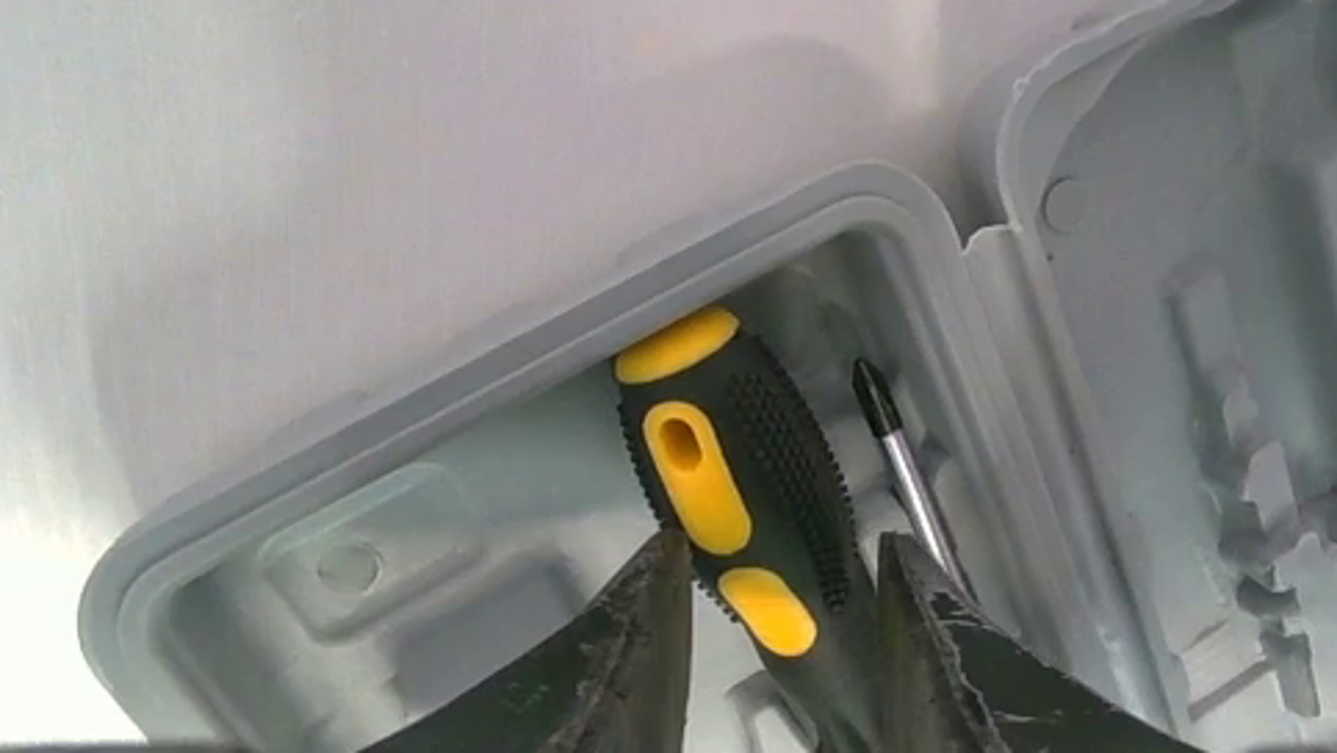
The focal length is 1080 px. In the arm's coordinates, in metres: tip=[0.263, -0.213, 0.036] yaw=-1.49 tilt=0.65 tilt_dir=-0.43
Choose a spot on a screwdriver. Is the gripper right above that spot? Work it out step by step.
Screwdriver: at (737, 488)
Spot straight below the gripper: (781, 562)
Gap right in the image ≈ -0.006 m
Gap up in the image ≈ 0.013 m
Image right, in the arm's axes = (cos(yaw), sin(yaw)) = (cos(-1.49), sin(-1.49)) = (0.081, -0.997)
Image up, in the arm's axes = (-sin(yaw), cos(yaw)) = (0.997, 0.081)
Move = gap right * image right + gap up * image up = -0.006 * (0.081, -0.997) + 0.013 * (0.997, 0.081) = (0.012, 0.007) m
Target = tip + move = (0.263, -0.213) + (0.012, 0.007) = (0.275, -0.206) m
Length of the move = sqrt(0.012^2 + 0.007^2) = 0.014 m
Lined up (within 0.02 m)? 0.014 < 0.02, so yes
